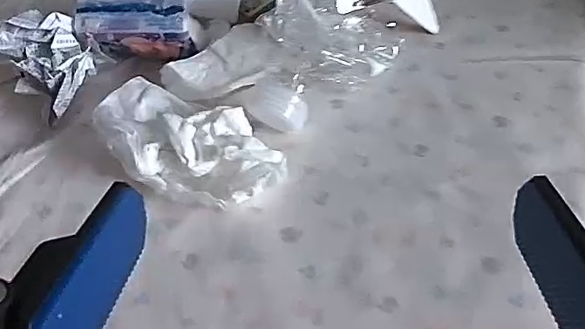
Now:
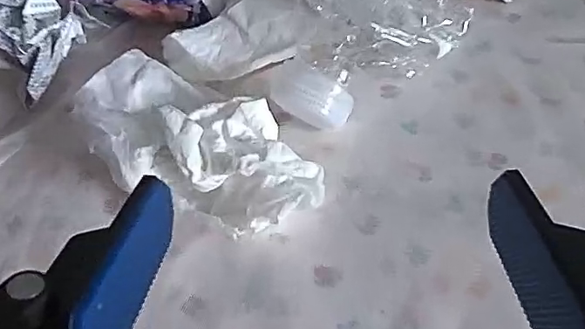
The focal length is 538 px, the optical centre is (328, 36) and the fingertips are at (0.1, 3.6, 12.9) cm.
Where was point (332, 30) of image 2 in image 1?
[292, 56]
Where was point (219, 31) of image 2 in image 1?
[204, 61]
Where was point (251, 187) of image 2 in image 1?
[232, 171]
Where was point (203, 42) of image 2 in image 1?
[193, 69]
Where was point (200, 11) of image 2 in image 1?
[189, 47]
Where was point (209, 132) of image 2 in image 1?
[200, 131]
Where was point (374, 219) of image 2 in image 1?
[326, 194]
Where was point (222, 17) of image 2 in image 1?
[207, 51]
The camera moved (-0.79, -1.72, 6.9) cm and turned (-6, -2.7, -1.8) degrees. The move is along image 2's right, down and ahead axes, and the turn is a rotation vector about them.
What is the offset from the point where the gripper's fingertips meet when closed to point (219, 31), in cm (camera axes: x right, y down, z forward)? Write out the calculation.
Match in image 1: (204, 61)
Lens distortion: small
Corrected for the turn = (204, 61) rotated by (6, 2.7, 1.8) degrees = (231, 1)
Parallax in y = 1 - 31 = -30 px
Pixels from centre = 1 - 36 = -35 px
Depth = (focal length · move down - pixels from centre · move ahead) / parallax = (538 · (-1.72) - (-35) · 6.9) / (-30) = (-925.36 - (-241.5)) / (-30) = -683.86 / (-30) = 22.8 cm
Right of the camera = (x - centre x) · depth / focal length = (219 - 328) · 22.8 / 538 = -4.6 cm
Down from the camera = (y - centre y) · depth / focal length = (31 - 36) · 22.8 / 538 = -0.2 cm
From the fingertips = (right, down, depth) - fingertips = (-4.6, -0.2, 22.8) - (0.1, 3.6, 12.9) = (-4.7, -3.8, 9.9) cm
Is that point where the fingertips would close? no
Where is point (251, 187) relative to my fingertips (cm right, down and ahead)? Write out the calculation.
Match in image 1: (232, 171)
Lens distortion: small
Corrected for the turn = (232, 171) rotated by (6, 2.7, 1.8) degrees = (256, 109)
Parallax in y = 109 - 187 = -78 px
Pixels from centre = 109 - 36 = 73 px
Depth = (focal length · move down - pixels from centre · move ahead) / parallax = (538 · (-1.72) - 73 · 6.9) / (-78) = (-925.36 - 503.7) / (-78) = -1429.06 / (-78) = 18.3 cm
Right of the camera ≈ -2.7 cm
Down from the camera ≈ 5.3 cm
From the fingertips = (right, down, depth) - fingertips = (-2.7, 5.3, 18.3) - (0.1, 3.6, 12.9) = (-2.8, 1.7, 5.4) cm
Is that point where the fingertips would close? no
